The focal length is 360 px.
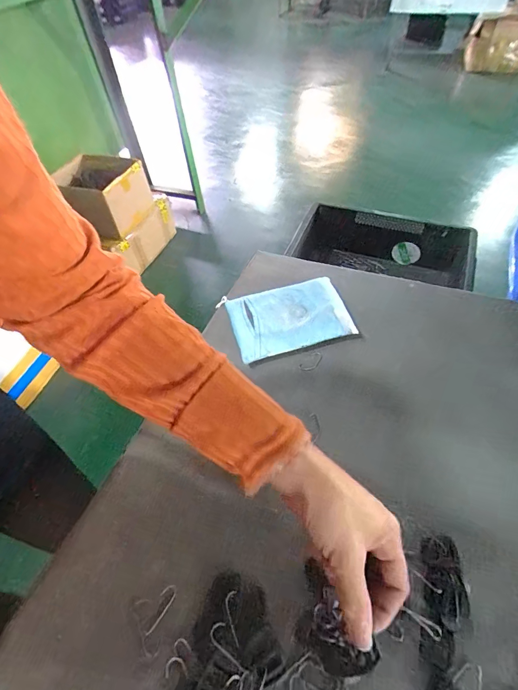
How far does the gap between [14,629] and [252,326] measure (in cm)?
39.6

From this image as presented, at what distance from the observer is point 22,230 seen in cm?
18.9

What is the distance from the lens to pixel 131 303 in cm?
25.8

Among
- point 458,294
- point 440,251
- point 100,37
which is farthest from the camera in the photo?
point 100,37

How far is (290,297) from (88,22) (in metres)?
1.64

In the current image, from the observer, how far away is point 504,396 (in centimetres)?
45.5

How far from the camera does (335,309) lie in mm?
519

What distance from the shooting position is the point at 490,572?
1.073ft

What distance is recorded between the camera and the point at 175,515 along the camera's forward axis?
15.12 inches

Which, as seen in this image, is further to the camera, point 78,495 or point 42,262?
point 78,495

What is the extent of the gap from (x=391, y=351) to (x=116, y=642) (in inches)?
17.32

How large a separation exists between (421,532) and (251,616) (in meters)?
0.18

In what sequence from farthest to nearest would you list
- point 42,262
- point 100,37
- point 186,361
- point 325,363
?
point 100,37
point 325,363
point 186,361
point 42,262

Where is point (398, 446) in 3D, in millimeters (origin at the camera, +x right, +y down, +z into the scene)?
(167, 121, 432)

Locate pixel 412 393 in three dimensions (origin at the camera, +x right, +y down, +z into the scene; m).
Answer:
(0.195, 0.062, 0.460)

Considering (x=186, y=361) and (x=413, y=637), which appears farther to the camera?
(x=413, y=637)

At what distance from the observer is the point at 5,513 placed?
1.603 feet

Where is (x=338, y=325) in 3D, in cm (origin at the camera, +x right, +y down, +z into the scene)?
(10.9, -2.6, 49.8)

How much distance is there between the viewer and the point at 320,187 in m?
2.58

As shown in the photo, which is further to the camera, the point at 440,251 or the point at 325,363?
the point at 440,251

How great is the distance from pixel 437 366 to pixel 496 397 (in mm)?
77

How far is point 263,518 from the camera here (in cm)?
37.5

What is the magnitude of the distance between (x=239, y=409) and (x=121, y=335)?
97 millimetres
